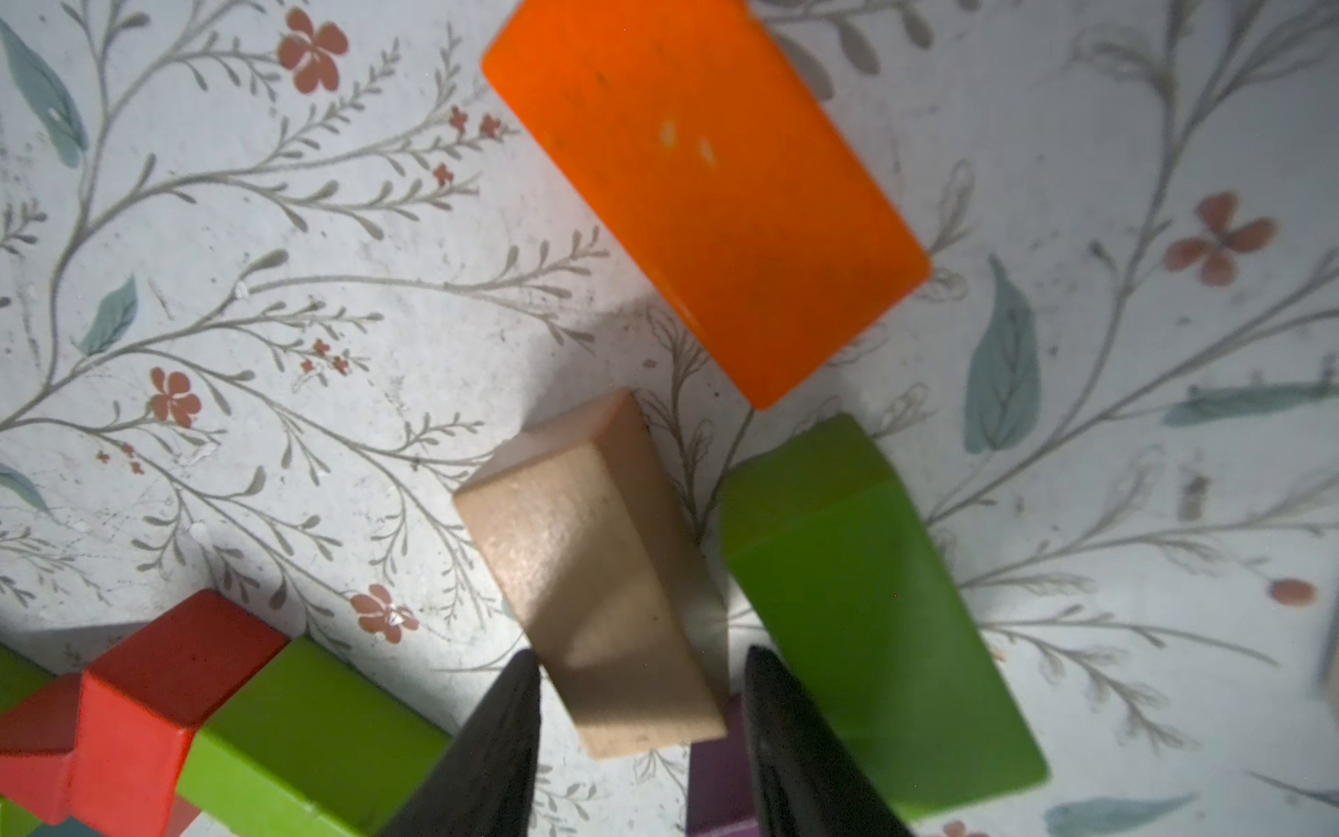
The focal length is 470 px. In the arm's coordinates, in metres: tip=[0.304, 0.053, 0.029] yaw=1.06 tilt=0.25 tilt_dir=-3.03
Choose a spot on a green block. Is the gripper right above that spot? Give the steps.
Green block: at (844, 577)
Where the gripper would land: (651, 677)
Error right in the picture ≈ 0.032 m
Error up in the picture ≈ 0.031 m
Picture right, in the arm's axes = (cos(yaw), sin(yaw)) = (cos(1.06), sin(1.06)) = (0.489, 0.872)
Picture up, in the arm's axes = (-sin(yaw), cos(yaw)) = (-0.872, 0.489)
Move = error right × picture right + error up × picture up = 0.032 × (0.489, 0.872) + 0.031 × (-0.872, 0.489) = (-0.011, 0.043) m
New position = tip + move = (0.304, 0.053) + (-0.011, 0.043) = (0.293, 0.096) m
Length of the move = √((-0.011)² + 0.043²) = 0.044 m
Lined up (within 0.02 m)? 0.044 ≥ 0.02, so no
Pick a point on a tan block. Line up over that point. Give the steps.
Tan block: at (569, 510)
Where the gripper would land: (651, 677)
Error right in the picture ≈ -0.013 m
Error up in the picture ≈ 0.037 m
Picture right, in the arm's axes = (cos(yaw), sin(yaw)) = (cos(1.06), sin(1.06)) = (0.489, 0.872)
Picture up, in the arm's axes = (-sin(yaw), cos(yaw)) = (-0.872, 0.489)
Move = error right × picture right + error up × picture up = -0.013 × (0.489, 0.872) + 0.037 × (-0.872, 0.489) = (-0.039, 0.007) m
New position = tip + move = (0.304, 0.053) + (-0.039, 0.007) = (0.265, 0.060) m
Length of the move = √((-0.039)² + 0.007²) = 0.040 m
Already lined up (within 0.02 m)? 0.040 ≥ 0.02, so no
